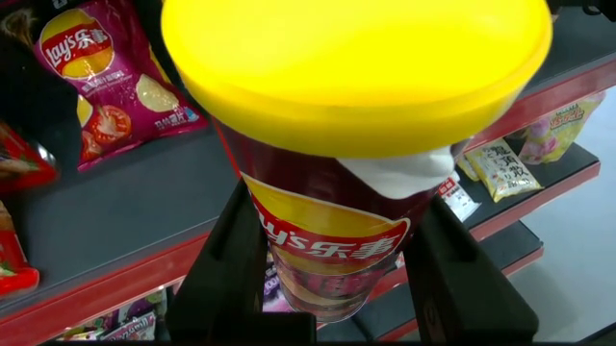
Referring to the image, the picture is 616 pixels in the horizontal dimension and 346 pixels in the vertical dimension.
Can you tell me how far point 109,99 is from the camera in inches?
14.28

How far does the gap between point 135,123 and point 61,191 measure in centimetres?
12.4

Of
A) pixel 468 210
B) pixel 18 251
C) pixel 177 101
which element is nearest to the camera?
pixel 18 251

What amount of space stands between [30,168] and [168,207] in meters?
0.208

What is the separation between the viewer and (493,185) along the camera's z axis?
2.551 feet

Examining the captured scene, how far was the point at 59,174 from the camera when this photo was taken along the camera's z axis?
1.316 feet

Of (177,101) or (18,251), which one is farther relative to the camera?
(177,101)

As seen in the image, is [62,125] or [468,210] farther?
[468,210]

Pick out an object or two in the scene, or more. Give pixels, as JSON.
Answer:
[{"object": "maroon can", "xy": [332, 240]}]

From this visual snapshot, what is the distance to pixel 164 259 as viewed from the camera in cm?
30.3

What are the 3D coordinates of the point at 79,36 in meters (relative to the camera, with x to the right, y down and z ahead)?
(-0.255, -0.162, 0.346)

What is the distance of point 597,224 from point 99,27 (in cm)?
173.9

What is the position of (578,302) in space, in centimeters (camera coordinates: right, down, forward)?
(97.8, 43.9, 111.5)

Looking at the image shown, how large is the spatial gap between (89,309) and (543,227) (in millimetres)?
1521

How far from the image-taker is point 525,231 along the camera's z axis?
3.733 ft

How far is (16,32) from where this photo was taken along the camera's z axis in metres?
0.357

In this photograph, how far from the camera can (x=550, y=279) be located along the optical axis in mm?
1156

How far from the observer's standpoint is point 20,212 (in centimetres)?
36.6
